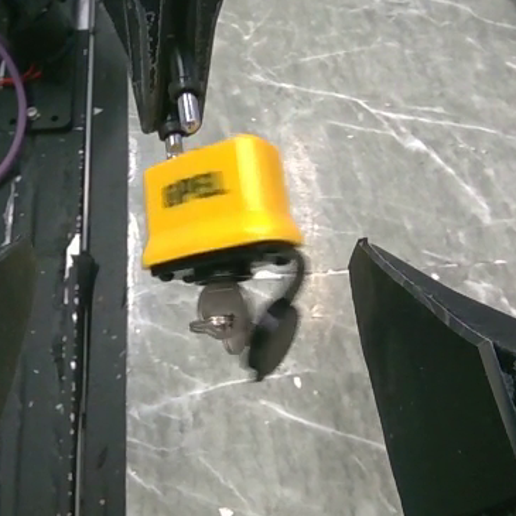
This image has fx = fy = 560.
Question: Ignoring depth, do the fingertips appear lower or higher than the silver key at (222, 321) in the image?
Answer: In the image, the fingertips appear higher than the silver key at (222, 321).

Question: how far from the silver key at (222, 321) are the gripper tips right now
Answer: It measures 3.0 centimetres.

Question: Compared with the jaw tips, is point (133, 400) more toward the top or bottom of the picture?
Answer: Point (133, 400) is closer to the bottom edge than the jaw tips.

